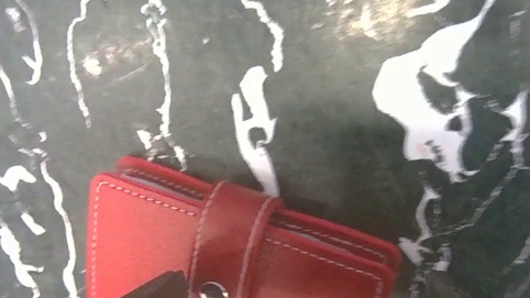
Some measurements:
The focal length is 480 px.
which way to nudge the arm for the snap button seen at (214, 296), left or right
left

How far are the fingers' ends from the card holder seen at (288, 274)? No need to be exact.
approximately 5 millimeters

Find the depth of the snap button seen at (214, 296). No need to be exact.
approximately 154 millimeters

